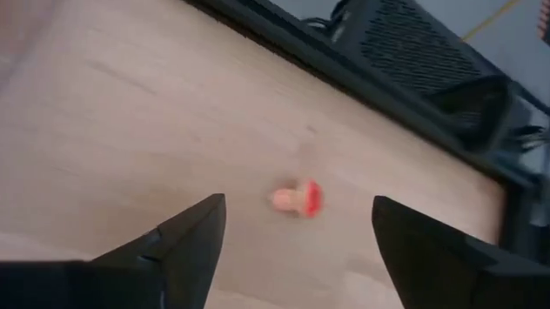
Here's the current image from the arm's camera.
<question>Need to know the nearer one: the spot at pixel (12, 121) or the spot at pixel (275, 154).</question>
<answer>The spot at pixel (12, 121).</answer>
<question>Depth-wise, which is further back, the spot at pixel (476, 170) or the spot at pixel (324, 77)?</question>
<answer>The spot at pixel (476, 170).</answer>
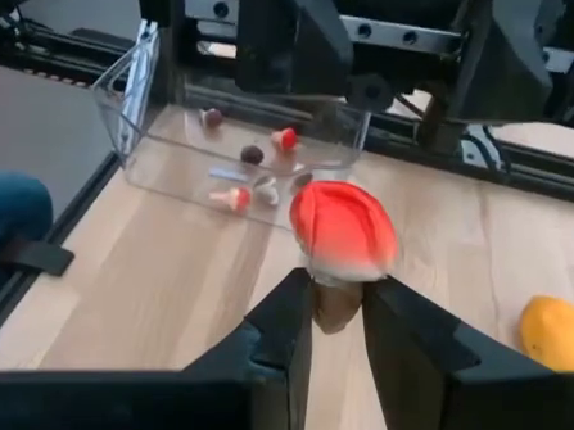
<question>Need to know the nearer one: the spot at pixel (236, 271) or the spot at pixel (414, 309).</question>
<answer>The spot at pixel (414, 309).</answer>
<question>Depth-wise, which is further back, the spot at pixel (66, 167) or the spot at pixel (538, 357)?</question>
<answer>The spot at pixel (66, 167).</answer>
